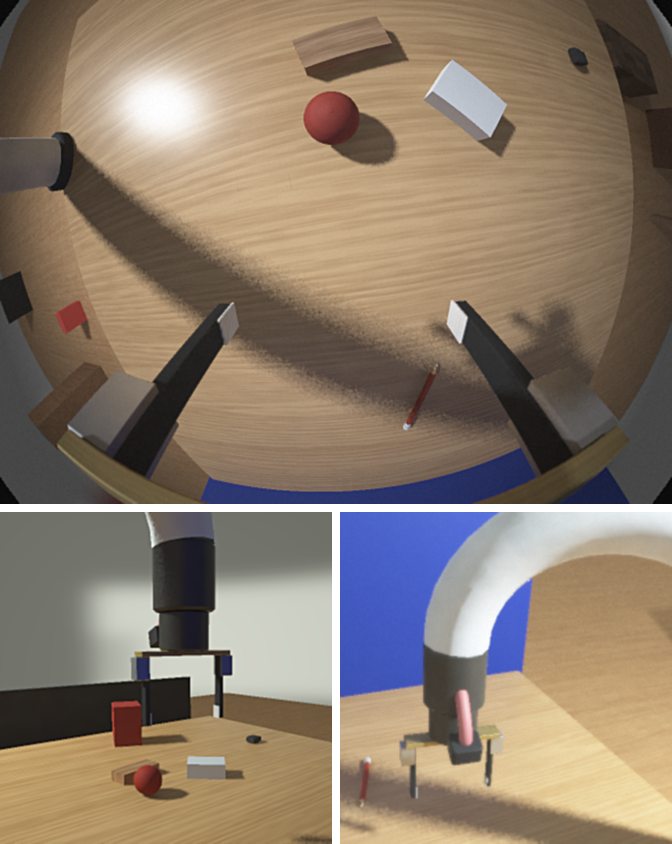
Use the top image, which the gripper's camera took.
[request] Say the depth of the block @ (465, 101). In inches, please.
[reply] 6.3 inches
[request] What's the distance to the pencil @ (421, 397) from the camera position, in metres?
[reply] 0.258 metres
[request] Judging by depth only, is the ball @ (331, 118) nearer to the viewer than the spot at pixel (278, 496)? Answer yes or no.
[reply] yes
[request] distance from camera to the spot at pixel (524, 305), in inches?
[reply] 9.2 inches
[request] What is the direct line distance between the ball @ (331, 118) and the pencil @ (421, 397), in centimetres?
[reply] 30.6 centimetres
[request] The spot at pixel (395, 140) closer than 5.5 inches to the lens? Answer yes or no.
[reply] no
